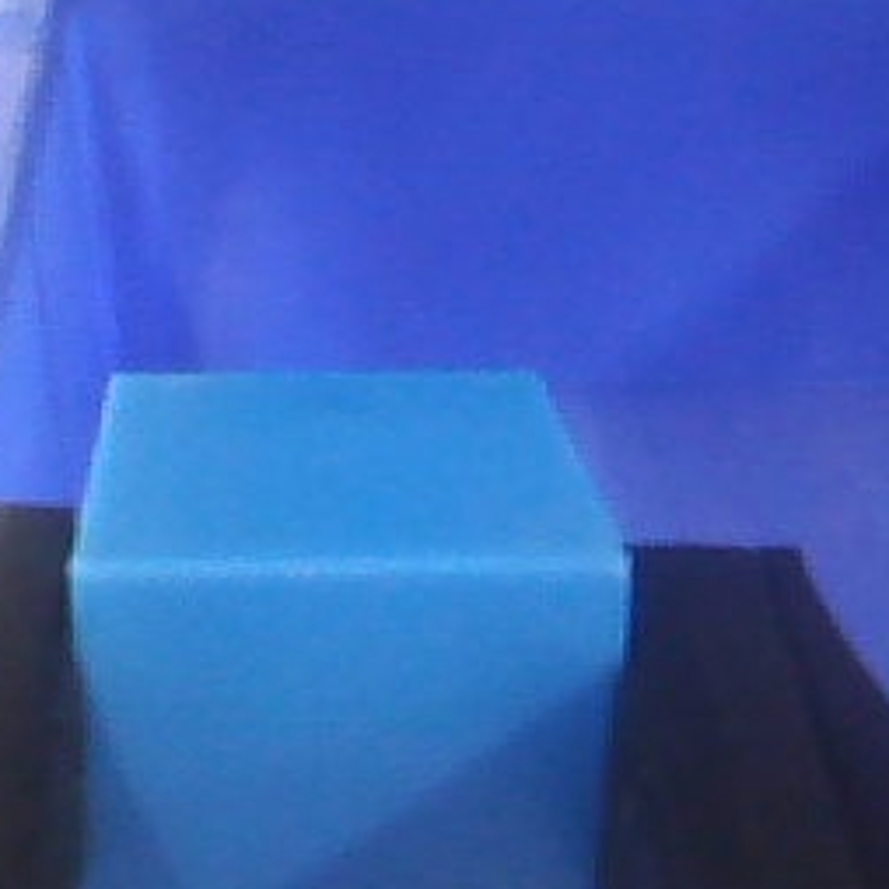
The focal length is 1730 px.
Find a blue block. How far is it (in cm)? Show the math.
Location: (351, 582)
Edge pixels: (89, 703), (607, 703)
Apparent span = 607 - 89 = 518 px
Actual span ≈ 3.2 cm
Distance from the camera = focal length * actual span / apparent span = 1730 * 3.2 / 518 = 10.7 cm
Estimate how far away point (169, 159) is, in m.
0.568
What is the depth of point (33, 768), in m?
0.093
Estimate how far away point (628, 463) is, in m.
0.590
